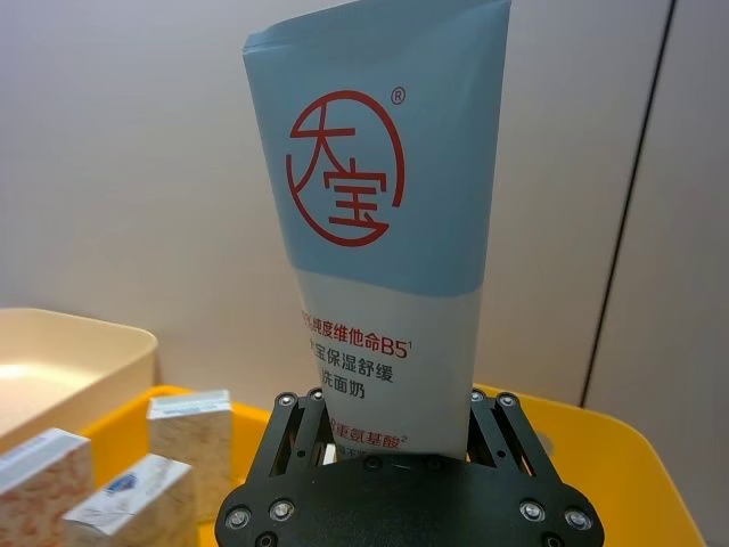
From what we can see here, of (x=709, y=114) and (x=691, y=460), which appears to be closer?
(x=709, y=114)

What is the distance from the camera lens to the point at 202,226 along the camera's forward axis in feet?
1.57

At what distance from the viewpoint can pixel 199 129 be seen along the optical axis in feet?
1.49

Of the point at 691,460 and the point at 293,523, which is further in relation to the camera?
the point at 691,460

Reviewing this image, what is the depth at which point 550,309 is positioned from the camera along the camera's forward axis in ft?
1.29

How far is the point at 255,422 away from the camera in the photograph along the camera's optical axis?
398 mm

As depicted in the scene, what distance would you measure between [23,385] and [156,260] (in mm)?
230

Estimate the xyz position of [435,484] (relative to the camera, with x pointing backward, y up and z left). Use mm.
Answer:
(-115, -54, -18)

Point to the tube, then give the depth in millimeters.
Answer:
(382,228), 104 millimeters

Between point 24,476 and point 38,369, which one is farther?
point 38,369

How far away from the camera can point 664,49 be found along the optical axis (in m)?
0.33

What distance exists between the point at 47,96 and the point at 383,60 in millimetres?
572

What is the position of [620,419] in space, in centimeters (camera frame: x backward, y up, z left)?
(-39.5, -13.1, -22.6)

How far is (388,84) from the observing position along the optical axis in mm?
92

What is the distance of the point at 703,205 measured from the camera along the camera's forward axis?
34.4 cm

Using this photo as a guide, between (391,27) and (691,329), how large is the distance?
391 millimetres

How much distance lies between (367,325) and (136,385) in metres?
0.45

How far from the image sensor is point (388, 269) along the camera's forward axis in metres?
0.11
